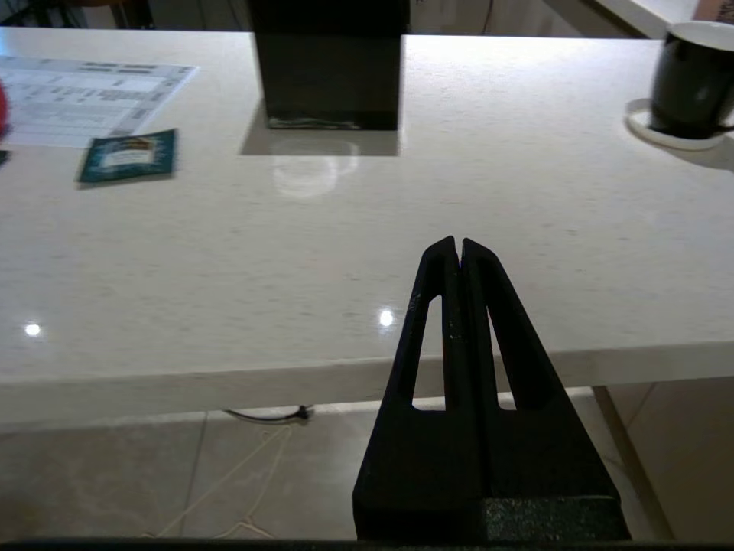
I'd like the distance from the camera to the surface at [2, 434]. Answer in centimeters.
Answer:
121 cm
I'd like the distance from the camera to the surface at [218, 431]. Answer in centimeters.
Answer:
119 cm
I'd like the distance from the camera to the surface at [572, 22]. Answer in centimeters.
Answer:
127 cm
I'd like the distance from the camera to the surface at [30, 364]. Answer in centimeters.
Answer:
29 cm
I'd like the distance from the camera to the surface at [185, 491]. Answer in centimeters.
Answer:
109 cm
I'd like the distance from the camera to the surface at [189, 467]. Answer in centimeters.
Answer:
113 cm
